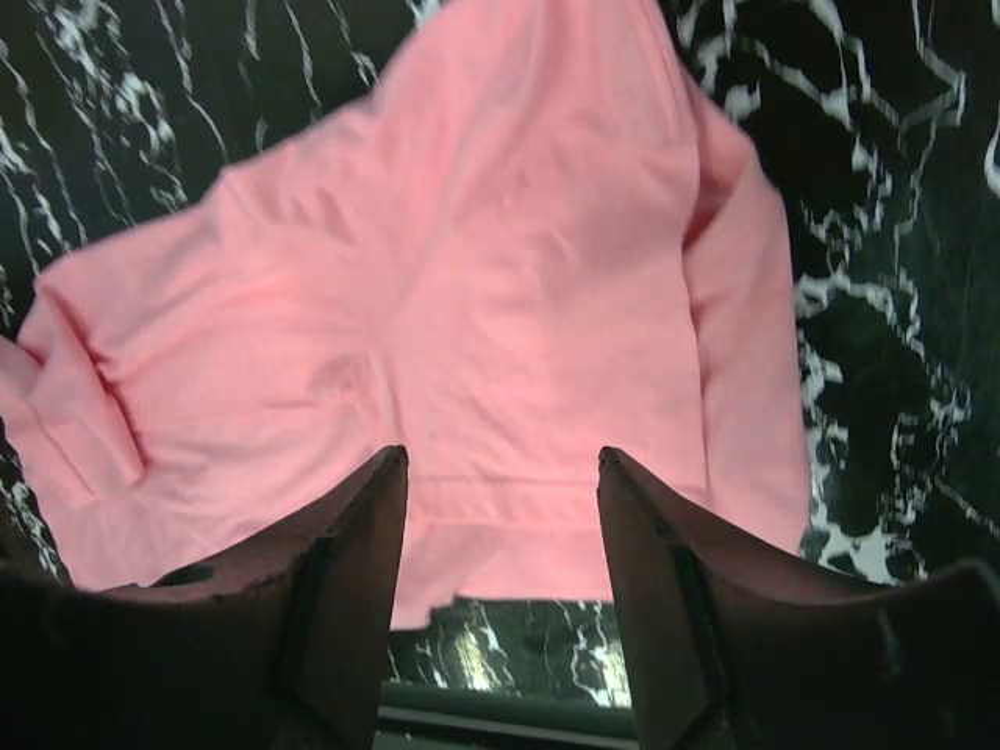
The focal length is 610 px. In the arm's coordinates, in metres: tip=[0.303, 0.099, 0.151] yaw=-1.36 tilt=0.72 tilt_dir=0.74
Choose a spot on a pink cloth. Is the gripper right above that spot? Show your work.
Pink cloth: pixel (511, 266)
Where the gripper would land: (625, 351)
Error right in the image ~ -0.054 m
Error up in the image ~ 0.036 m
Image right, in the arm's axes = (cos(yaw), sin(yaw)) = (cos(-1.36), sin(-1.36)) = (0.209, -0.978)
Image up, in the arm's axes = (-sin(yaw), cos(yaw)) = (0.978, 0.209)
Move = error right * image right + error up * image up = -0.054 * (0.209, -0.978) + 0.036 * (0.978, 0.209) = (0.024, 0.060) m
Goal = tip + move = (0.303, 0.099) + (0.024, 0.060) = (0.327, 0.159) m
Length of the move = sqrt(0.024**2 + 0.060**2) = 0.065 m
Lined up (within 0.02 m)? 0.065 >= 0.02, so no
